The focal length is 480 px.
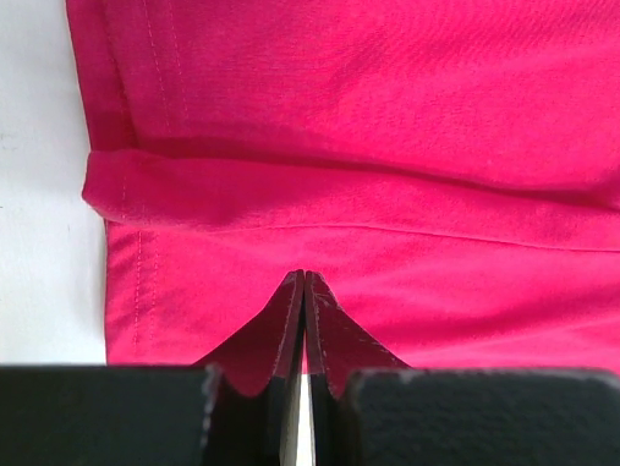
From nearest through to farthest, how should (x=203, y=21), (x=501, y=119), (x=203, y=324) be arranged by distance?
(x=203, y=21)
(x=501, y=119)
(x=203, y=324)

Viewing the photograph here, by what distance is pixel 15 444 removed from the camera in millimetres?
35

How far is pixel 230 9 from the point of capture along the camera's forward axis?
14.6 cm

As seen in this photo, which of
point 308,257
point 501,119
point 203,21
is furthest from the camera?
point 308,257

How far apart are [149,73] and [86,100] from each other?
0.025 m

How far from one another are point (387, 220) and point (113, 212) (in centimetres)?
9.5

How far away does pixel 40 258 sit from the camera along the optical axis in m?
0.207

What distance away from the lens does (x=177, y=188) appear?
166 millimetres

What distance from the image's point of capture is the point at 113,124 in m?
0.167

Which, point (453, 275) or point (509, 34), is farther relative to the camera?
point (453, 275)

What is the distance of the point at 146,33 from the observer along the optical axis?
0.487ft

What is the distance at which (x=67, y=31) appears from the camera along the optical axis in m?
0.151

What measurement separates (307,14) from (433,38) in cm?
4.0

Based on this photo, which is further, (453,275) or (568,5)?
(453,275)

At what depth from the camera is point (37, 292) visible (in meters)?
0.220

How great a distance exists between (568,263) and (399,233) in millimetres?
79

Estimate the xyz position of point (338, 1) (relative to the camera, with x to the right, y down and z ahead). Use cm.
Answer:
(0.8, -6.8, 14.6)

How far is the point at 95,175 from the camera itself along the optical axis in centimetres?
15.5

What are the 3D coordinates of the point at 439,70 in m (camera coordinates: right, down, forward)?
(0.042, -0.053, 0.161)

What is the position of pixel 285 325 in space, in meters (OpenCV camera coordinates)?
(-0.005, 0.019, 0.104)

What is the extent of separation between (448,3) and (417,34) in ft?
0.040

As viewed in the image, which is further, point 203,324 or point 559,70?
point 203,324

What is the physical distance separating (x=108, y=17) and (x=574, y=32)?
0.466 feet
